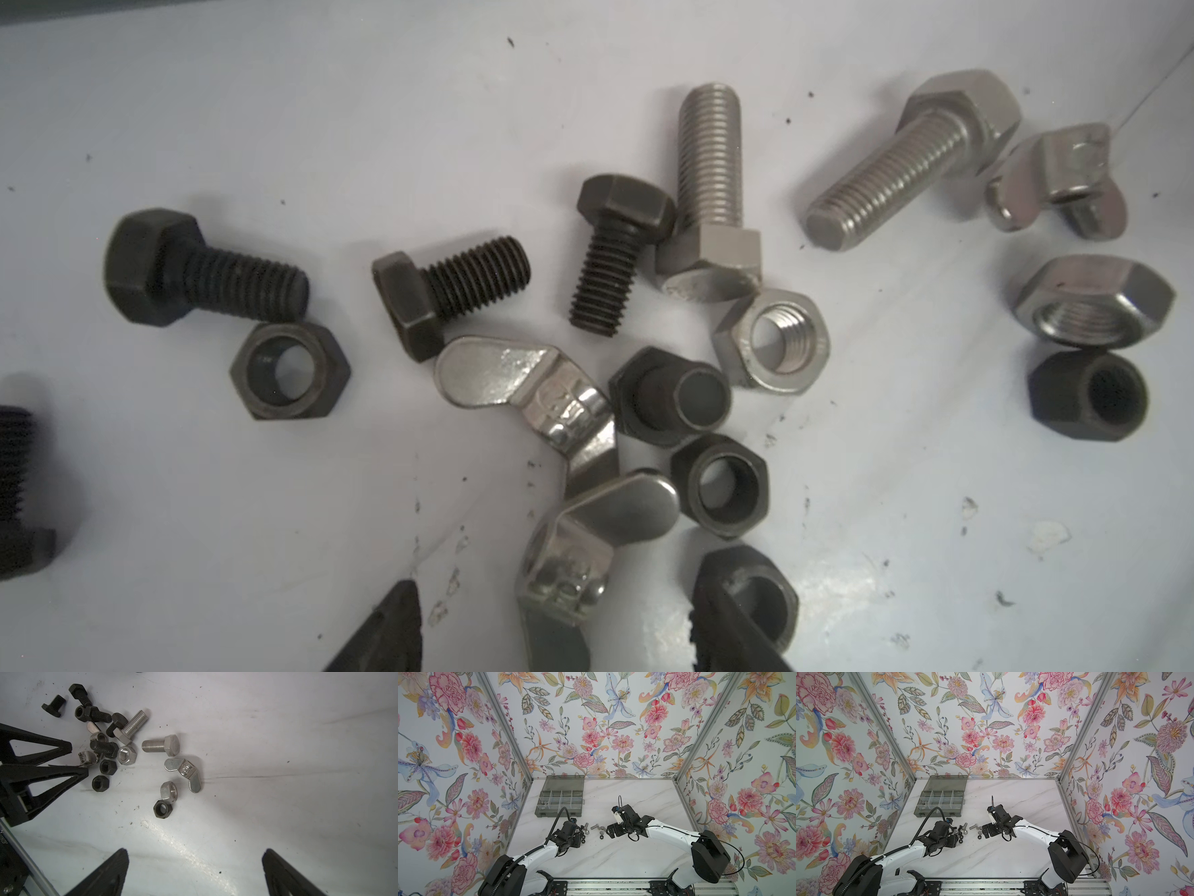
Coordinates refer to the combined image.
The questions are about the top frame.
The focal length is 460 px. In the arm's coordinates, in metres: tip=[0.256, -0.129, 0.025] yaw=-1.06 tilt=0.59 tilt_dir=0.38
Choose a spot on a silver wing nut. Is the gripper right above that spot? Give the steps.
Silver wing nut: pixel (569, 566)
Spot straight below the gripper: (553, 605)
Offset right in the image: about 0.003 m
Offset up in the image: about 0.009 m
Image right, in the arm's axes = (cos(yaw), sin(yaw)) = (cos(-1.06), sin(-1.06)) = (0.489, -0.872)
Image up, in the arm's axes = (-sin(yaw), cos(yaw)) = (0.872, 0.489)
Move = offset right * image right + offset up * image up = 0.003 * (0.489, -0.872) + 0.009 * (0.872, 0.489) = (0.009, 0.002) m
Target = tip + move = (0.256, -0.129) + (0.009, 0.002) = (0.265, -0.127) m
Length of the move = sqrt(0.009^2 + 0.002^2) = 0.009 m
Lined up (within 0.02 m)? 0.009 < 0.02, so yes
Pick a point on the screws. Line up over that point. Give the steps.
Screws: pixel (198, 272)
Spot straight below the gripper: (553, 605)
Offset right in the image: about -0.077 m
Offset up in the image: about 0.067 m
Image right, in the arm's axes = (cos(yaw), sin(yaw)) = (cos(-1.06), sin(-1.06)) = (0.489, -0.872)
Image up, in the arm's axes = (-sin(yaw), cos(yaw)) = (0.872, 0.489)
Move = offset right * image right + offset up * image up = -0.077 * (0.489, -0.872) + 0.067 * (0.872, 0.489) = (0.021, 0.100) m
Target = tip + move = (0.256, -0.129) + (0.021, 0.100) = (0.277, -0.029) m
Length of the move = sqrt(0.021^2 + 0.100^2) = 0.102 m
Already lined up (within 0.02 m)? 0.102 >= 0.02, so no
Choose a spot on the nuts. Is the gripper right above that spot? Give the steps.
Nuts: pixel (773, 342)
Spot straight below the gripper: (553, 605)
Offset right in the image: about 0.061 m
Offset up in the image: about 0.055 m
Image right, in the arm's axes = (cos(yaw), sin(yaw)) = (cos(-1.06), sin(-1.06)) = (0.489, -0.872)
Image up, in the arm's axes = (-sin(yaw), cos(yaw)) = (0.872, 0.489)
Move = offset right * image right + offset up * image up = 0.061 * (0.489, -0.872) + 0.055 * (0.872, 0.489) = (0.078, -0.026) m
Target = tip + move = (0.256, -0.129) + (0.078, -0.026) = (0.334, -0.155) m
Length of the move = sqrt(0.078^2 + (-0.026)^2) = 0.082 m
Lined up (within 0.02 m)? 0.082 >= 0.02, so no
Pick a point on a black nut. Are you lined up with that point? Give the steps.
Black nut: pixel (766, 588)
Spot straight below the gripper: (553, 605)
Offset right in the image: about 0.050 m
Offset up in the image: about -0.001 m
Image right, in the arm's axes = (cos(yaw), sin(yaw)) = (cos(-1.06), sin(-1.06)) = (0.489, -0.872)
Image up, in the arm's axes = (-sin(yaw), cos(yaw)) = (0.872, 0.489)
Move = offset right * image right + offset up * image up = 0.050 * (0.489, -0.872) + (-0.001) * (0.872, 0.489) = (0.024, -0.044) m
Target = tip + move = (0.256, -0.129) + (0.024, -0.044) = (0.280, -0.173) m
Length of the move = sqrt(0.024^2 + (-0.044)^2) = 0.050 m
Lined up (within 0.02 m)? 0.050 >= 0.02, so no
